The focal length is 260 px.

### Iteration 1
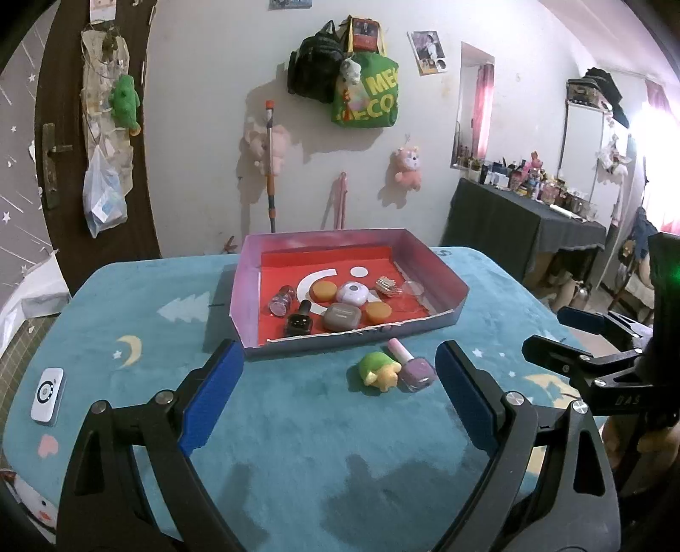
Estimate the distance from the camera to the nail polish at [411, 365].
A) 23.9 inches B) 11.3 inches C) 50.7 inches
B
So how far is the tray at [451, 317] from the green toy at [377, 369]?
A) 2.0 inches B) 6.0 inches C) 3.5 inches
B
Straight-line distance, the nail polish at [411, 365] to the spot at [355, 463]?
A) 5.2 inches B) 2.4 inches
A

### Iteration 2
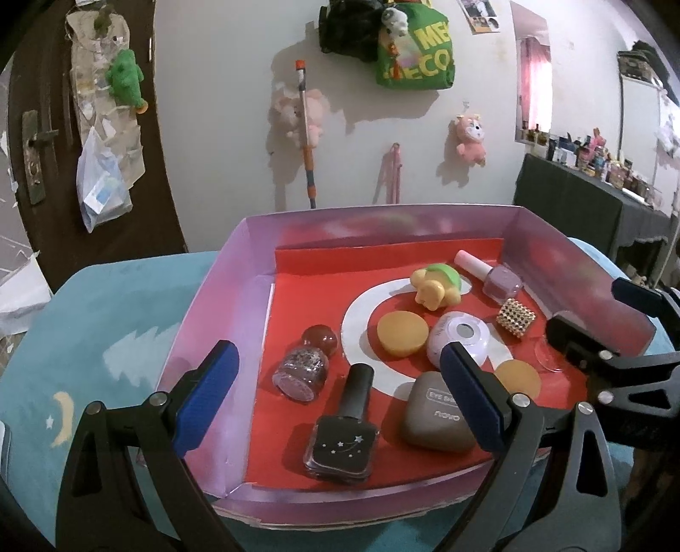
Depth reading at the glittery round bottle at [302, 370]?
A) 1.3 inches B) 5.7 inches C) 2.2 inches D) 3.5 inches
B
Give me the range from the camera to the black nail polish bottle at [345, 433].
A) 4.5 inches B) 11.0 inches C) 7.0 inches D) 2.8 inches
A
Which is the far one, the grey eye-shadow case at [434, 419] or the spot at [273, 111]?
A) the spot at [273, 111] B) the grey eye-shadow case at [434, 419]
A
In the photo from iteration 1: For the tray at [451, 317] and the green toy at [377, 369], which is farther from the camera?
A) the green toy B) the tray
B
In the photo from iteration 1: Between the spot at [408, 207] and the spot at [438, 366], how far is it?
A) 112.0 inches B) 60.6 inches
B
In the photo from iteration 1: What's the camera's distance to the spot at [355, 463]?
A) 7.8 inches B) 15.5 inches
A
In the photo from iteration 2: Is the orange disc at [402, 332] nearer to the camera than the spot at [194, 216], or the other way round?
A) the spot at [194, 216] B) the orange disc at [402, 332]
B
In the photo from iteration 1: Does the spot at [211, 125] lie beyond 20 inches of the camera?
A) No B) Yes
B
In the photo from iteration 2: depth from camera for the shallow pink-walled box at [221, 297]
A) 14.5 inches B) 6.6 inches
B
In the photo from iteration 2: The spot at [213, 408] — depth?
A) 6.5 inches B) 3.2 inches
B
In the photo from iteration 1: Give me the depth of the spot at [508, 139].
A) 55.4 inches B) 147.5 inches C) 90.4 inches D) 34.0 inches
A
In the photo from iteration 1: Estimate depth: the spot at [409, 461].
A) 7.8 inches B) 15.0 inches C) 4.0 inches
A
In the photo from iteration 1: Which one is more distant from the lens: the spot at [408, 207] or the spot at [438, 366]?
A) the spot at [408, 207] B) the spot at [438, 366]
A
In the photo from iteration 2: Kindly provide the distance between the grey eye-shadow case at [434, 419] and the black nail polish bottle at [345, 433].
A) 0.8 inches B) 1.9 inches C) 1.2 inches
B
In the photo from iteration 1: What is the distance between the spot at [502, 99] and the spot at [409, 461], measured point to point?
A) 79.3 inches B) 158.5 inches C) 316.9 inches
A
